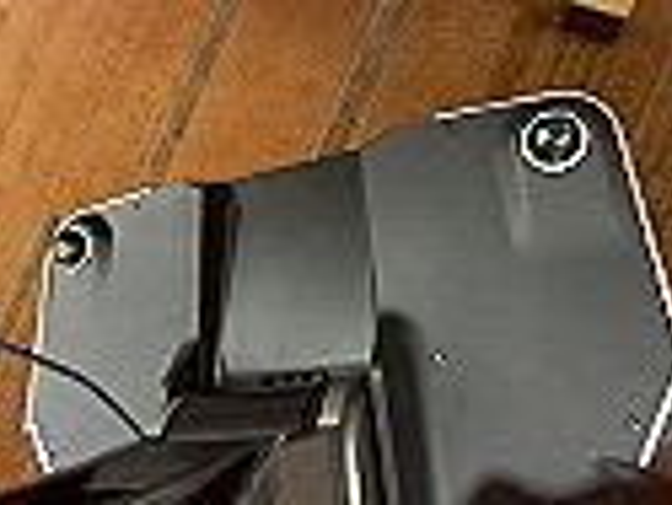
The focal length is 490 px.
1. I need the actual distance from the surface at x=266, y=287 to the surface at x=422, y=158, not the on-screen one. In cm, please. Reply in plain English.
Straight-line distance, the surface at x=266, y=287 to the surface at x=422, y=158: 21.2 cm.
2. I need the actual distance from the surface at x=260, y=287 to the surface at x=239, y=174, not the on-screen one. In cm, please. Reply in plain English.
Straight-line distance, the surface at x=260, y=287 to the surface at x=239, y=174: 39.6 cm.
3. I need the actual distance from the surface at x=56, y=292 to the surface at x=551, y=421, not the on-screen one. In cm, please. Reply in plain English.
Straight-line distance, the surface at x=56, y=292 to the surface at x=551, y=421: 54.6 cm.
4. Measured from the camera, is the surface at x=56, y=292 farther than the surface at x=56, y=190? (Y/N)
N.
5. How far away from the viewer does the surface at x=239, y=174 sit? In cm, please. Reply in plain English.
The surface at x=239, y=174 appears at a camera distance of 86.9 cm.
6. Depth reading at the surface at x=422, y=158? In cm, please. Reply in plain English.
The camera sees the surface at x=422, y=158 at a depth of 44.6 cm.
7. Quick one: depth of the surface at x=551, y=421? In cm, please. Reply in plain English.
Along the camera's viewing axis, the surface at x=551, y=421 is 36.9 cm out.
